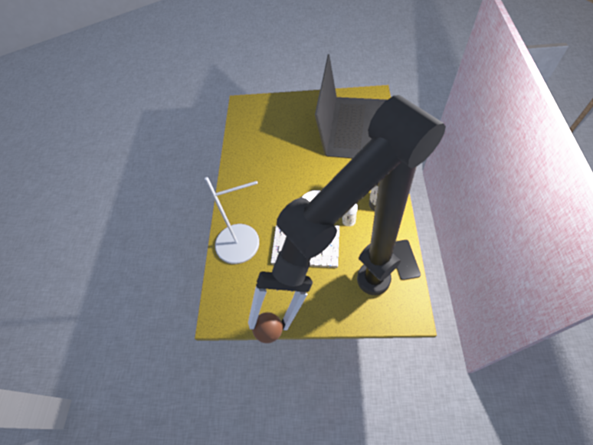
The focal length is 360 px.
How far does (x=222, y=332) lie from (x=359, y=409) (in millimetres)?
847

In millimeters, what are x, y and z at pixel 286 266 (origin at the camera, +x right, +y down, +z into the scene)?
(-21, 88, 709)

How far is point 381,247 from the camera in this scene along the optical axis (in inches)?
36.09

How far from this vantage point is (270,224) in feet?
4.41

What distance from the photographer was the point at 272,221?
1349 millimetres

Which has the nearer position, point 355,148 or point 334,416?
point 355,148

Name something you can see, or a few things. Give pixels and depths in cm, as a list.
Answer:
- laptop (342, 119): 157.7 cm
- phone (407, 260): 121.7 cm
- ball (267, 328): 77.6 cm

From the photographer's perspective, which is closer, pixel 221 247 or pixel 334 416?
pixel 221 247

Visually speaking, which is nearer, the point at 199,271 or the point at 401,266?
the point at 401,266

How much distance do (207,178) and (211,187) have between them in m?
0.04

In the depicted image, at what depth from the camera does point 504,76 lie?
1.23 m

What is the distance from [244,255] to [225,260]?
0.07 meters

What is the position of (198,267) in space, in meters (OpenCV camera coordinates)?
(-0.560, 0.257, 2.035)

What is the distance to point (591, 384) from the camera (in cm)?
159.0

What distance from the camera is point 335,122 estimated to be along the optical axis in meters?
1.57

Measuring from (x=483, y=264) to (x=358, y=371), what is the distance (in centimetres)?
74.4

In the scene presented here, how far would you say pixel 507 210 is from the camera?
1.24 metres

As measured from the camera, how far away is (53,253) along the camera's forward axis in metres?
2.16
